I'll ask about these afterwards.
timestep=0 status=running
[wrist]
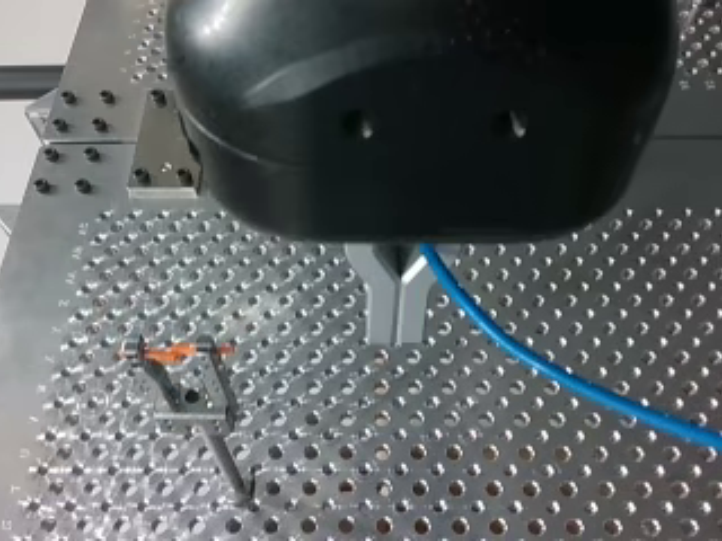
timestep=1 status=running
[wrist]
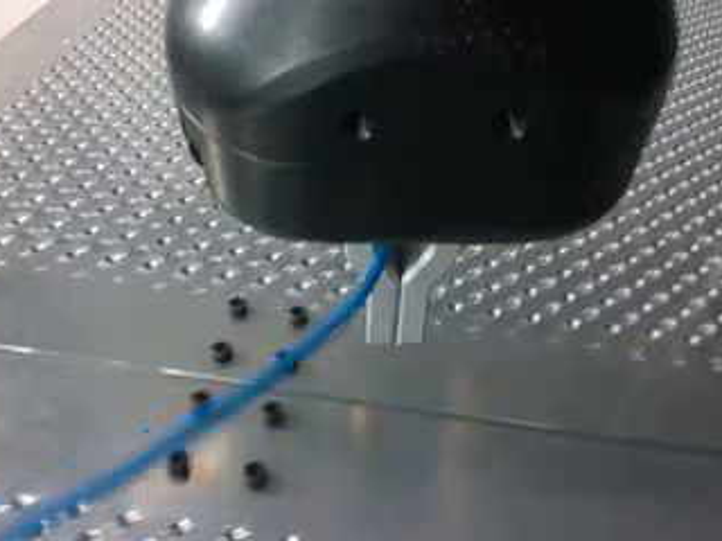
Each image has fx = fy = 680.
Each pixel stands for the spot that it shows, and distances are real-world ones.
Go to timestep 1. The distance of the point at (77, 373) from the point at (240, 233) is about 0.12 metres.
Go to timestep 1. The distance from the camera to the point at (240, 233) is 0.38 metres.
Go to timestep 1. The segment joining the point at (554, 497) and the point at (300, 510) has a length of 0.10 metres.
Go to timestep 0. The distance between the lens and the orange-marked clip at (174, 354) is 0.24 metres.
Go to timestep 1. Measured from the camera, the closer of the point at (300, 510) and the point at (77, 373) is the point at (300, 510).
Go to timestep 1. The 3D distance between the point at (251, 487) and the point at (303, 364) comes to 0.07 metres.
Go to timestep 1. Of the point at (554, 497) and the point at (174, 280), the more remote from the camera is the point at (174, 280).
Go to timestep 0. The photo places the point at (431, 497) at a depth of 0.37 metres.
